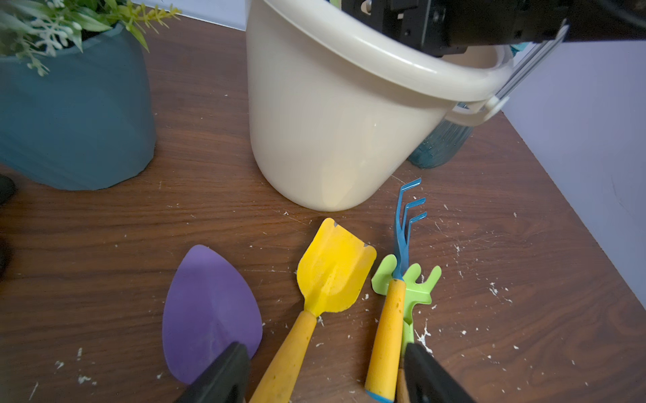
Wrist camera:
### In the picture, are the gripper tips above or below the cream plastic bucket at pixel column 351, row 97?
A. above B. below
B

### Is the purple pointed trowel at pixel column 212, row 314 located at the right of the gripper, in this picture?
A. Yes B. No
B

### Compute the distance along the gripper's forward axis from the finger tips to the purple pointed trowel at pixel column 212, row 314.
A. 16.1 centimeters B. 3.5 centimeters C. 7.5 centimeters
C

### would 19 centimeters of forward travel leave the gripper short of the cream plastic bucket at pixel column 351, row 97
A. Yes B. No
B

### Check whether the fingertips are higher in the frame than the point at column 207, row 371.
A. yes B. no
A

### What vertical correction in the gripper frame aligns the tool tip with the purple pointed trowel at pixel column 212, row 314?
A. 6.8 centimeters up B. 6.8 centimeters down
B

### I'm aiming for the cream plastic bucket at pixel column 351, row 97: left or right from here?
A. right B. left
A

